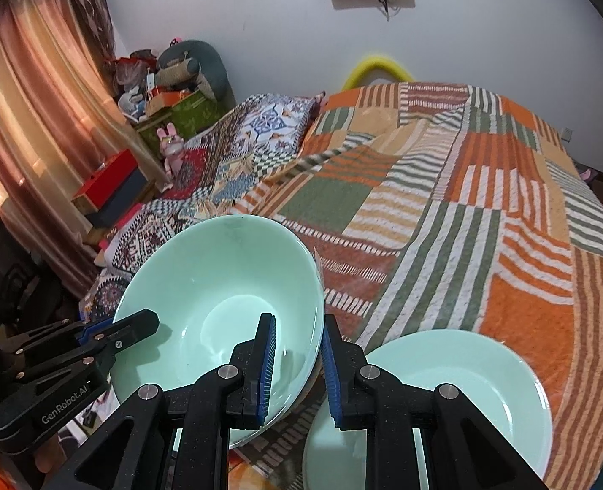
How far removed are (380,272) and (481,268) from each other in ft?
0.353

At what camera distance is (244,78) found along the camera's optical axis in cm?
136.1

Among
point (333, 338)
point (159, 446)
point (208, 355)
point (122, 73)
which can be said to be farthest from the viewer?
point (122, 73)

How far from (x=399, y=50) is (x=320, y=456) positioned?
60.11 inches

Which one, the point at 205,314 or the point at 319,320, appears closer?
the point at 319,320

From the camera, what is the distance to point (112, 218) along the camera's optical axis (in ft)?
2.491

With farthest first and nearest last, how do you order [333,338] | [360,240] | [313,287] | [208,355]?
1. [360,240]
2. [208,355]
3. [313,287]
4. [333,338]

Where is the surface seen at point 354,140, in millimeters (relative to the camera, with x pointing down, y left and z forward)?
(-235, -119, 547)

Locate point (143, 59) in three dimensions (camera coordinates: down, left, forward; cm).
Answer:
(-125.0, 101.6, 115.2)

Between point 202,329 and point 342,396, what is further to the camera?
point 202,329

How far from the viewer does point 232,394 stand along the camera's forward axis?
2.68 inches

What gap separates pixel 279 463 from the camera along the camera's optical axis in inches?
6.00

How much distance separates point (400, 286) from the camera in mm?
240

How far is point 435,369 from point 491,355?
0.049 m

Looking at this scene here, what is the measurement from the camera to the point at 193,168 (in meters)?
0.804

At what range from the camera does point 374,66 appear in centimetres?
110.6

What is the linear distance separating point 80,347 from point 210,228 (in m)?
0.116

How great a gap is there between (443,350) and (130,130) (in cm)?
177.8

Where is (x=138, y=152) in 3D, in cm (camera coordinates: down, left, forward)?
(-59.1, 99.8, 131.1)

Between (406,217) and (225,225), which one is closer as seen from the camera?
(225,225)

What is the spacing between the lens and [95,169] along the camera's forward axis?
1.142 meters

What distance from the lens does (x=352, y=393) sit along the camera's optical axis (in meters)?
0.069

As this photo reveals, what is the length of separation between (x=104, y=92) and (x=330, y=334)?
1.869 metres
